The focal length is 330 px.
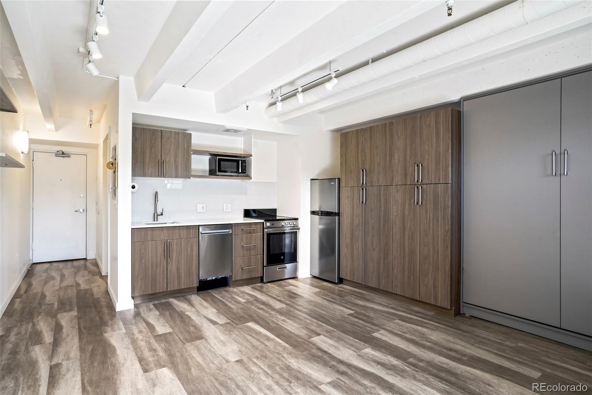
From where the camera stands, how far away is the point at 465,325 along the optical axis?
3.31 meters

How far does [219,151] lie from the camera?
5.27m

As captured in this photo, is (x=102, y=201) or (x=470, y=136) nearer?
(x=470, y=136)

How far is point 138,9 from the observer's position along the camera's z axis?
8.02 feet

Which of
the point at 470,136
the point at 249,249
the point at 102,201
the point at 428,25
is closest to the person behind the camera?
the point at 428,25

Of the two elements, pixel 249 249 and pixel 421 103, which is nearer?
pixel 421 103

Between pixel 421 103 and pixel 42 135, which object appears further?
pixel 42 135

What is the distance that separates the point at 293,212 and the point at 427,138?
247 centimetres

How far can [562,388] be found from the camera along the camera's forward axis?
222 cm

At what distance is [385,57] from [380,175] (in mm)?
1551

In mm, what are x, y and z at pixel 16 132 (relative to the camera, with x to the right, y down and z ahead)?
(-3594, -830, 4223)

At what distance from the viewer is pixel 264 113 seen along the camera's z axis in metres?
4.91

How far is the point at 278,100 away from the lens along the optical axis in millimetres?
4270

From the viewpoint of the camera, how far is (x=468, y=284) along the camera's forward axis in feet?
11.6

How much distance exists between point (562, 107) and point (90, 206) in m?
7.63

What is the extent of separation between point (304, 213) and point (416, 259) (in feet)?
6.67

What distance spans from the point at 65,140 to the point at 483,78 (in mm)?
6501

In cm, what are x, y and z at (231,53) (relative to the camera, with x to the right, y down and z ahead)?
(-64, -141, 321)

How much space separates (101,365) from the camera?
2506 millimetres

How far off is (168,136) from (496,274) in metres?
4.22

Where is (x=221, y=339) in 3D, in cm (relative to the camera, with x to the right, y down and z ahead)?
(-68, 129, 299)

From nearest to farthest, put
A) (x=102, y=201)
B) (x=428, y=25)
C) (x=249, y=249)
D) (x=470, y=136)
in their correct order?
(x=428, y=25), (x=470, y=136), (x=249, y=249), (x=102, y=201)

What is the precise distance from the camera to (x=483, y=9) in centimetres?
246
